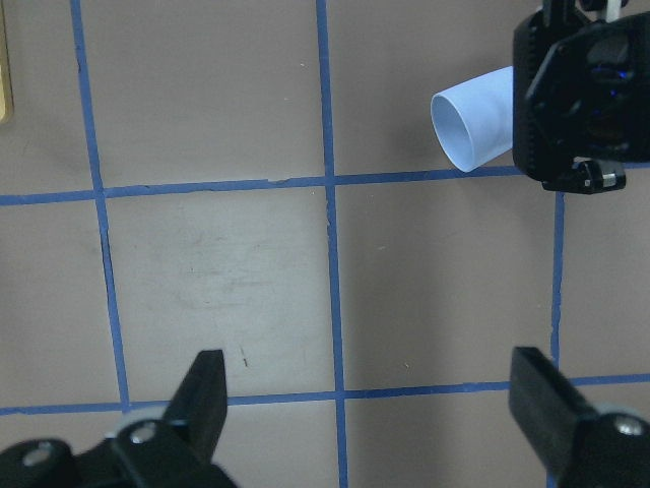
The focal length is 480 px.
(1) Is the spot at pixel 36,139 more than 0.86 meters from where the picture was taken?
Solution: No
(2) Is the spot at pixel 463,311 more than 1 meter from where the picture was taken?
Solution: No
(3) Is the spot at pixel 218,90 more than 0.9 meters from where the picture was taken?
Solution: No
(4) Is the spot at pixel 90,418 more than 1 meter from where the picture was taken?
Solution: No
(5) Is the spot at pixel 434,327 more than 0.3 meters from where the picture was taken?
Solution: Yes
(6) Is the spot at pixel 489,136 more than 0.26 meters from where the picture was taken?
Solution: Yes
